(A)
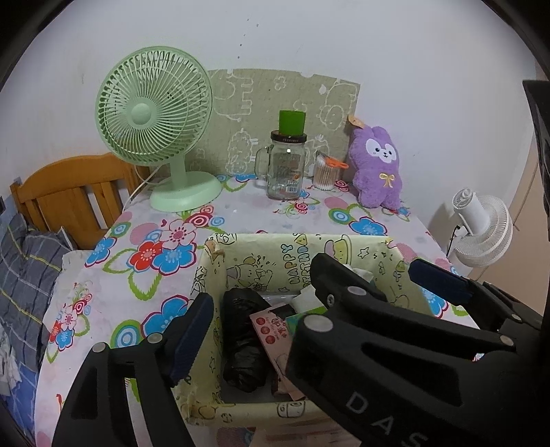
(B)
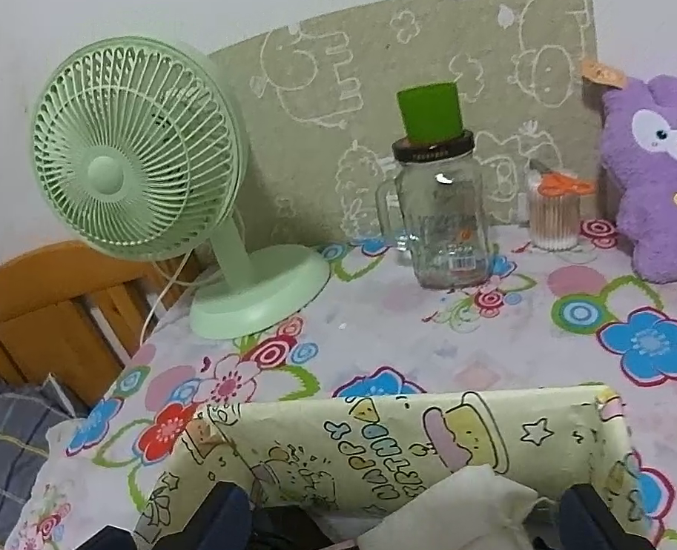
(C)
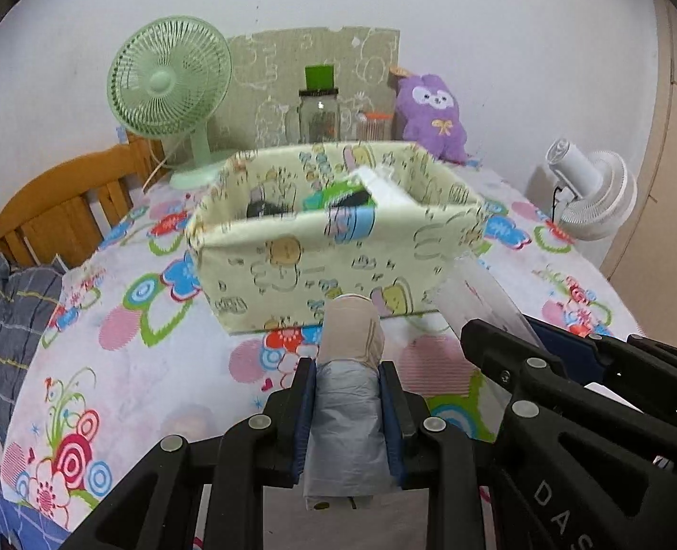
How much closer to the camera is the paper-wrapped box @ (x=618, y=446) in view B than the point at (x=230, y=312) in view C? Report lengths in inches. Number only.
3

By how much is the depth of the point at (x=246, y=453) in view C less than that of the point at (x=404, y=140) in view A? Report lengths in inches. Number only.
17

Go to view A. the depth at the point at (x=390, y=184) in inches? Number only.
17

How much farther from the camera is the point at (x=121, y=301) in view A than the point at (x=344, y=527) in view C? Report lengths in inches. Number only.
4

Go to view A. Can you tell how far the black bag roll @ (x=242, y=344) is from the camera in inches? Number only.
7

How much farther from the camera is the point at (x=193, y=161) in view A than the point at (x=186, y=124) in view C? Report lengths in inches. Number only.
5

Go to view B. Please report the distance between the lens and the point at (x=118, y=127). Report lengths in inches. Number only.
13

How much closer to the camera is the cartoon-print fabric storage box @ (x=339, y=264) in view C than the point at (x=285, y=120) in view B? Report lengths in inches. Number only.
14

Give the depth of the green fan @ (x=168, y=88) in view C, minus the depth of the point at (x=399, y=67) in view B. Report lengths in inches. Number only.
-6

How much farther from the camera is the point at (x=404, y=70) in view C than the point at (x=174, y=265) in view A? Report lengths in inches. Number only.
9

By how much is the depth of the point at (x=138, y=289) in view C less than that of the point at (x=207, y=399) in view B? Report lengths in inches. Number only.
5

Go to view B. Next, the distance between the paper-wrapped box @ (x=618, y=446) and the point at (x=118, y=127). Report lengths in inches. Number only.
15

